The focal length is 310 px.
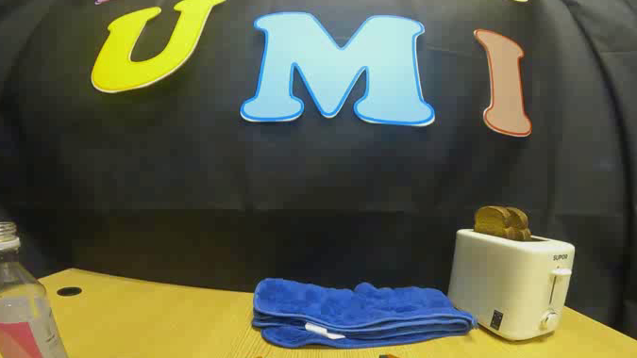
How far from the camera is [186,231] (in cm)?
54.9

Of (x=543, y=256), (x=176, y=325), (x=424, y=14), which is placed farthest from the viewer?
(x=424, y=14)

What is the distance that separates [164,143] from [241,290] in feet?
1.223

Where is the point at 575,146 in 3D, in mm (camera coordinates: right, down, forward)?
(623, -131, 545)

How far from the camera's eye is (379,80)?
580 mm

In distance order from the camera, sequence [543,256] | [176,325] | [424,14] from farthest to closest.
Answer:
[424,14] → [176,325] → [543,256]

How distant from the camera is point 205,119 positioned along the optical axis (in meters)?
0.564

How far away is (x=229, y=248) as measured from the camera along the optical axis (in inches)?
21.60

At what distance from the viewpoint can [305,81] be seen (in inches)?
22.77

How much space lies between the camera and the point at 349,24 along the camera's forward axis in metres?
0.606

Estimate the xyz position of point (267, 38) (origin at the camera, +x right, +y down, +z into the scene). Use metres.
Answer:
(-0.110, -0.358, 0.596)

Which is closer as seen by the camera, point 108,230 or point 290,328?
point 290,328

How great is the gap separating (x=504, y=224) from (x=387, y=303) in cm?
23.8

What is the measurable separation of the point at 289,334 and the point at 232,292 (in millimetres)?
235

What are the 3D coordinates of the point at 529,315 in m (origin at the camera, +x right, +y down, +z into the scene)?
(0.293, 0.195, 0.298)

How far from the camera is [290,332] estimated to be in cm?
35.0

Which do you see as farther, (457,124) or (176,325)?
(457,124)

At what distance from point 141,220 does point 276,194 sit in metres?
0.298

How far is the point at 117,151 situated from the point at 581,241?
3.500ft

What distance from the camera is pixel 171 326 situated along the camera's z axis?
352mm

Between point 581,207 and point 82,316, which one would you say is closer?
point 82,316

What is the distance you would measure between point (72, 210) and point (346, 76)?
0.700 meters

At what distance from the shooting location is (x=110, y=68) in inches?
20.62
